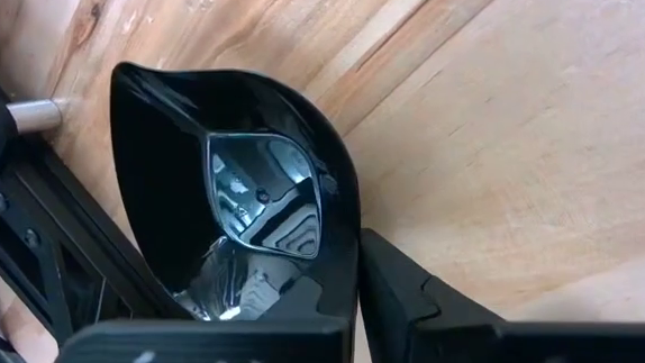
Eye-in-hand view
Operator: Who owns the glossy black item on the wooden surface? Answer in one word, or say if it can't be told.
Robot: Unknown
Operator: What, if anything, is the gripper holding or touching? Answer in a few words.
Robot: A glossy black dish
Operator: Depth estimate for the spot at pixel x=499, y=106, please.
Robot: around 3.7 inches
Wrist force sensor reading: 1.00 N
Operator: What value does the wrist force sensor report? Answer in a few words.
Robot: 1.00 N
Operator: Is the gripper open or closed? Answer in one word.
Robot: Open
